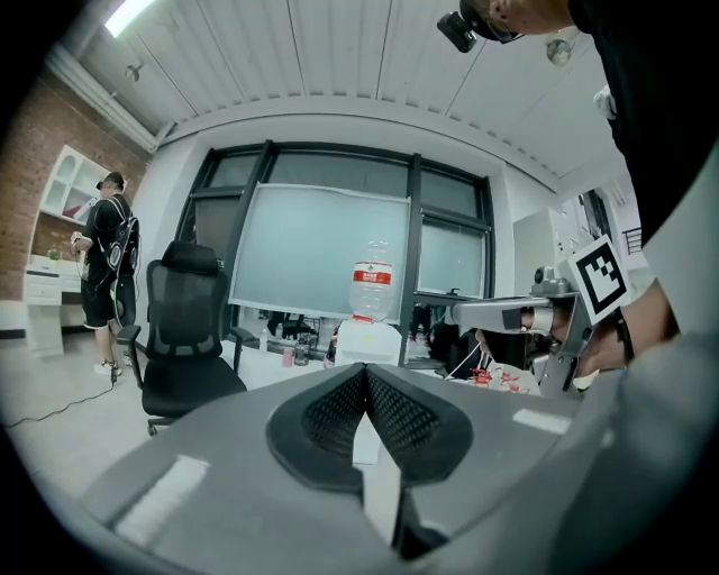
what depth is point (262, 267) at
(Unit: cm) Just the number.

142.5

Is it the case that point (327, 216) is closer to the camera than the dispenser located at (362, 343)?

No

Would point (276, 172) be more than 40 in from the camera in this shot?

Yes

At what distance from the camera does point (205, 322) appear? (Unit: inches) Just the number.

32.1

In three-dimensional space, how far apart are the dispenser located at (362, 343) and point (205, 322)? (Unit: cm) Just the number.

96.9

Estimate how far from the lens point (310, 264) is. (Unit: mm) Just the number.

1454

